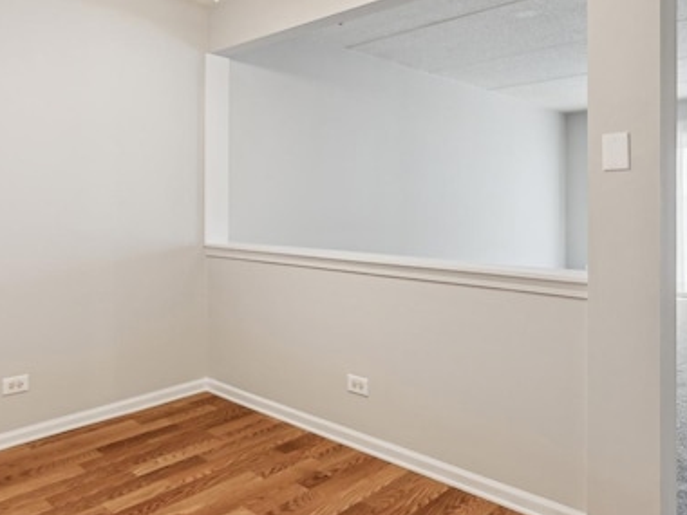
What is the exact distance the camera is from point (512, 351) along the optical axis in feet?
7.89

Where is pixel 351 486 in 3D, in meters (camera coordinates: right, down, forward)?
(0.02, 0.98, 2.54)

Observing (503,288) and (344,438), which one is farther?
(344,438)

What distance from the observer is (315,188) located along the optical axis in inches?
170

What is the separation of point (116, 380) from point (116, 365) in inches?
3.3

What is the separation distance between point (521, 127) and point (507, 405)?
5.49 meters

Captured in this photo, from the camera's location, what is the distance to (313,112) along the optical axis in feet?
14.0

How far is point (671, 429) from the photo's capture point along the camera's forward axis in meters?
2.13

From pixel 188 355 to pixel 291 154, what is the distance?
5.24ft

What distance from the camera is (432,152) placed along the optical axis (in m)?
5.57

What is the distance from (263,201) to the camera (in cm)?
394

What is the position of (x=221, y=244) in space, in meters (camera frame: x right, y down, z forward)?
(-0.77, -0.08, 3.52)

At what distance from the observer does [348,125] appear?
15.0 feet

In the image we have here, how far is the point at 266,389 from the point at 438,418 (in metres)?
1.13

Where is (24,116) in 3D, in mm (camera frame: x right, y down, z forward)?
(-1622, -714, 2692)

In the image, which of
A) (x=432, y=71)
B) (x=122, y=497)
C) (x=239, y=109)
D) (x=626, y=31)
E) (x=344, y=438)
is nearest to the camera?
(x=626, y=31)

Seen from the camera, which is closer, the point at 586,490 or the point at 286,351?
the point at 586,490

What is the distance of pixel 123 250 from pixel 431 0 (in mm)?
2385

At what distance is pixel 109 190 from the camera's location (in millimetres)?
3070

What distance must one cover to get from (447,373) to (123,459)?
1563 millimetres

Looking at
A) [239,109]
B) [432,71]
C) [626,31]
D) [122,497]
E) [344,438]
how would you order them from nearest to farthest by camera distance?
[626,31] → [122,497] → [344,438] → [239,109] → [432,71]

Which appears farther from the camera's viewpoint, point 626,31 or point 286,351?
point 286,351

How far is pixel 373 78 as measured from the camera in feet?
15.7
